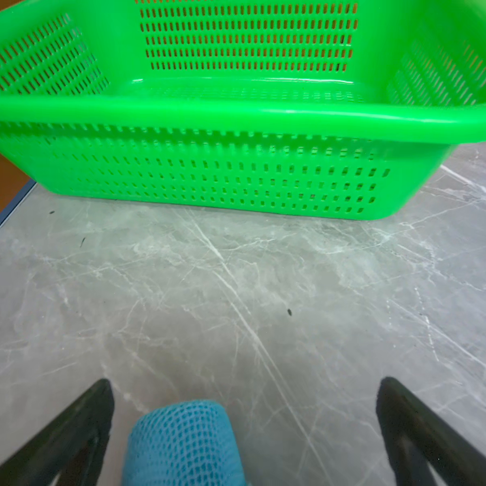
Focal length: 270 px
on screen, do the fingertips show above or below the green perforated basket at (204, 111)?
below
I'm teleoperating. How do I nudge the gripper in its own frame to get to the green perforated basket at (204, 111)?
0.019 metres to the left; 0.081 metres up; 0.064 metres forward
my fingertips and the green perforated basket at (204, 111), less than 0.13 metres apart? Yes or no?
yes
